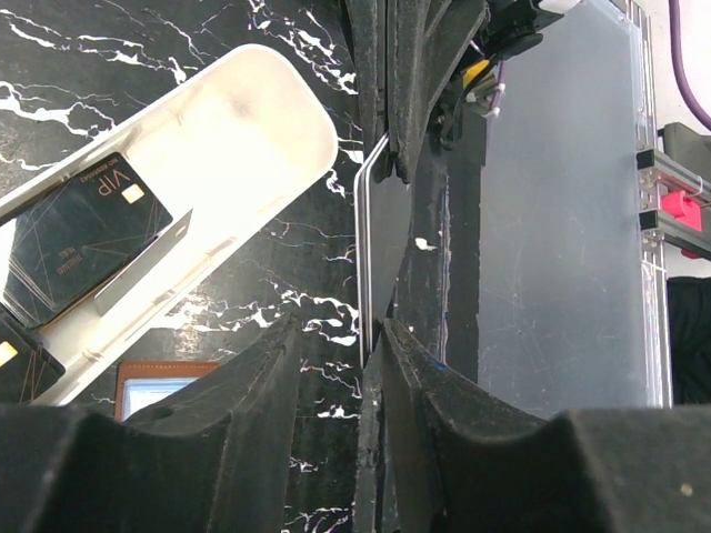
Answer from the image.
How much more depth does the spot at (511,355) have than the spot at (276,376)?
a) 0.466 metres
b) 0.662 metres
Answer: a
Say the depth of the spot at (679,227).
a) 0.820 metres
b) 3.568 metres
c) 0.393 metres
d) 1.710 metres
Answer: a
How far is the spot at (173,61) from me, looking through this camera?
a) 0.789 metres
b) 0.379 metres
Answer: b
In terms of depth, which comes first from the camera: the spot at (422,439) or the spot at (459,77)?
a) the spot at (459,77)
b) the spot at (422,439)
Answer: b
how far apart the spot at (173,61) and the spot at (706,337)
a) 1.717 metres
b) 2.802 metres
c) 1.052 metres
Answer: c
